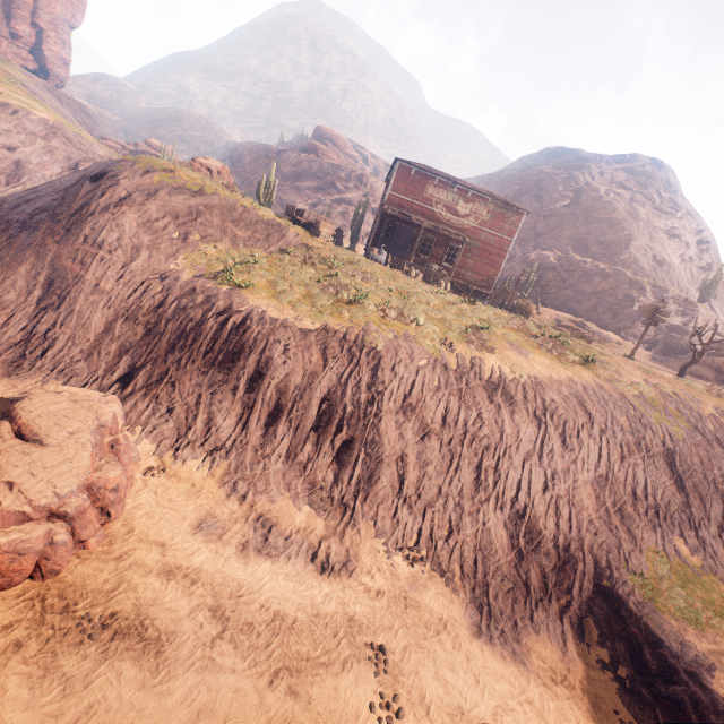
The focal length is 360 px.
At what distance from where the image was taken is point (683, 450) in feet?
42.7

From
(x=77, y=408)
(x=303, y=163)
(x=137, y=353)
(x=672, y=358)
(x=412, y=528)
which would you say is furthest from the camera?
(x=303, y=163)

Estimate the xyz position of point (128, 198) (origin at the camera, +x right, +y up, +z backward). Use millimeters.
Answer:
(-9750, 6823, -15109)

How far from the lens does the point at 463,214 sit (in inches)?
1034

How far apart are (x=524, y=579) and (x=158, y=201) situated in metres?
19.6

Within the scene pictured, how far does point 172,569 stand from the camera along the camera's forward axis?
766cm

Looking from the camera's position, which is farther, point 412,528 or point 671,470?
point 671,470

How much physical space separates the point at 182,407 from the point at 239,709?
787 cm

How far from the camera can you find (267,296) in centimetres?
1395

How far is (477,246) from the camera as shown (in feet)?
88.3

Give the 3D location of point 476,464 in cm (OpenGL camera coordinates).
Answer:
(360, -321, -1135)

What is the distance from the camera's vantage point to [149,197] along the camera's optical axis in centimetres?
1571

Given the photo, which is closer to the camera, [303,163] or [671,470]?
[671,470]

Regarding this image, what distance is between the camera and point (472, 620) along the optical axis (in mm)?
8992

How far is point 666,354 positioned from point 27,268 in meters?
45.7

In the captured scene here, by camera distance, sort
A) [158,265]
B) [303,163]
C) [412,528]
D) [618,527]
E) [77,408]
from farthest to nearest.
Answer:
1. [303,163]
2. [158,265]
3. [618,527]
4. [412,528]
5. [77,408]

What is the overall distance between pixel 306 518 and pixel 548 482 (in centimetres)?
759

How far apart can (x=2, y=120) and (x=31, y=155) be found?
333 centimetres

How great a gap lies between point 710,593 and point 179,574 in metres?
13.9

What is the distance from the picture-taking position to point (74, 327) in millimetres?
12875

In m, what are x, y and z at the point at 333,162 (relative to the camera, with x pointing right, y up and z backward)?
(-4.66, 32.27, -58.50)

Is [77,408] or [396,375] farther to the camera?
[396,375]

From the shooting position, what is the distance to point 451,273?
25594mm
